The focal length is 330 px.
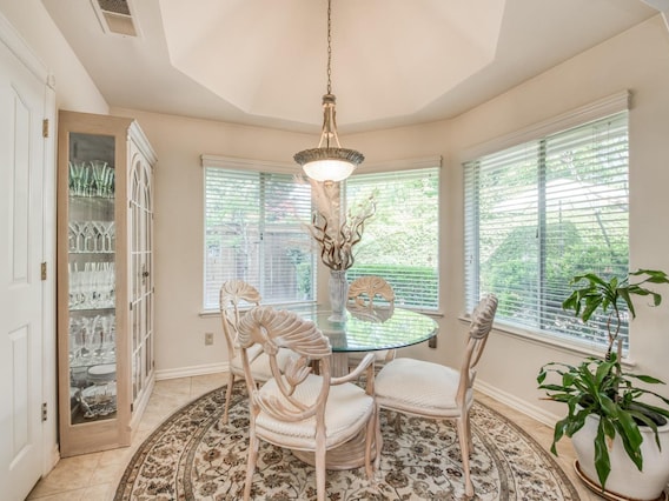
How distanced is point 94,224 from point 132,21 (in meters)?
1.25

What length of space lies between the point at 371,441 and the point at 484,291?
1857mm

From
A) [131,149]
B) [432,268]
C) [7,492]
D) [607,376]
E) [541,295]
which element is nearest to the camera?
[7,492]

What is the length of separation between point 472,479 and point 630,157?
2.11m

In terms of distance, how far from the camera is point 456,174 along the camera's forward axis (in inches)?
132

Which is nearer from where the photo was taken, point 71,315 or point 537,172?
point 71,315

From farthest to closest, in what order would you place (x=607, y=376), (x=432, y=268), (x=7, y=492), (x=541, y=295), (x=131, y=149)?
(x=432, y=268)
(x=541, y=295)
(x=131, y=149)
(x=607, y=376)
(x=7, y=492)

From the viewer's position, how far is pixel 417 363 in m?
2.17

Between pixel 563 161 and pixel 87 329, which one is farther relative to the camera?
pixel 563 161

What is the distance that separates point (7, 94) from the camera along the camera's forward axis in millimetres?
1406

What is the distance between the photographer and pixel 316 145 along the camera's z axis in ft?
12.4

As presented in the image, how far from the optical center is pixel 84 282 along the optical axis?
2009 mm

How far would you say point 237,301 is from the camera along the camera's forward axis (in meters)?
2.57

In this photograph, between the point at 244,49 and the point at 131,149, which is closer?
the point at 131,149

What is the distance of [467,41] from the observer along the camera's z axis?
2486 millimetres

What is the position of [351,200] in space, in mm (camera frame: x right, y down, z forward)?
(186, -570, 3771)

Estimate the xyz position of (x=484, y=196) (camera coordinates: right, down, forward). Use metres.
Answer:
(1.37, -0.49, 3.09)

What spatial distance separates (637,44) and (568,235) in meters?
1.20

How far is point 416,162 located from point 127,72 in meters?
2.68

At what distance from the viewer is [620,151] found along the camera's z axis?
216 cm

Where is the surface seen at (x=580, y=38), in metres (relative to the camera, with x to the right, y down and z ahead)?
(1.57, -1.37, 2.20)

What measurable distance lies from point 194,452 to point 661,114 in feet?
11.1

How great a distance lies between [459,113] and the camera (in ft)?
10.8
